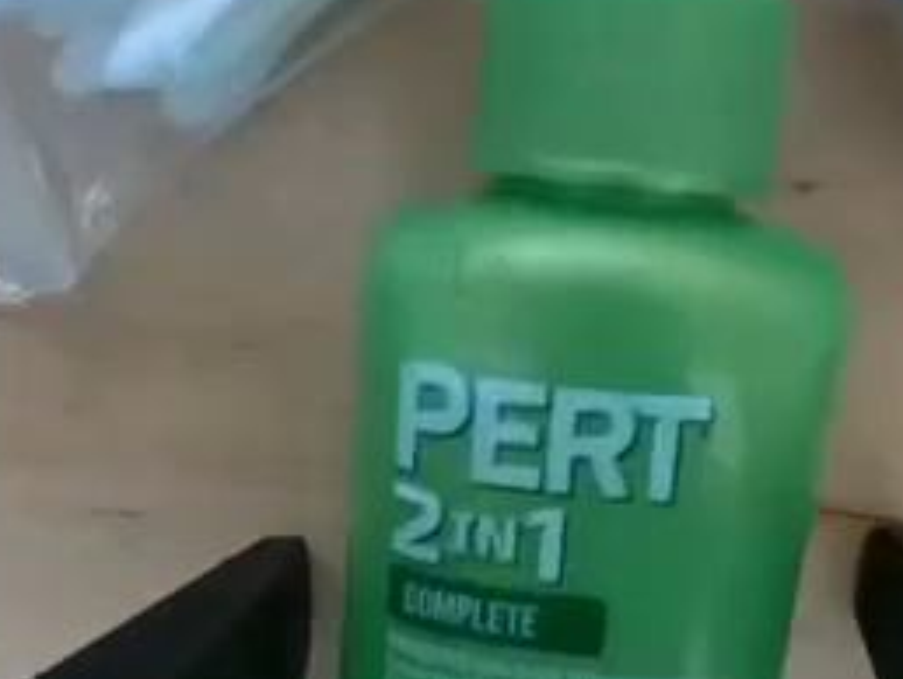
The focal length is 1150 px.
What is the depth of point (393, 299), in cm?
7.6
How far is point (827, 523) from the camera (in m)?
0.098
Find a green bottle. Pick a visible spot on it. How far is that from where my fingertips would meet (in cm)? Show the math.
Where the fingertips would meet: pixel (618, 599), depth ≈ 10.9 cm
Green bottle: pixel (600, 323), depth ≈ 7.2 cm
Forward = object depth - fingertip depth = 7.2 - 10.9 = -3.7 cm
Right of the fingertips ≈ -0.5 cm
Down from the fingertips ≈ -2.4 cm
Distance = sqrt(forward^2 + right^2 + down^2) = sqrt((-3.7)^2 + (-0.5)^2 + (-2.4)^2) = 4.4 cm
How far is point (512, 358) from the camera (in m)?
0.073
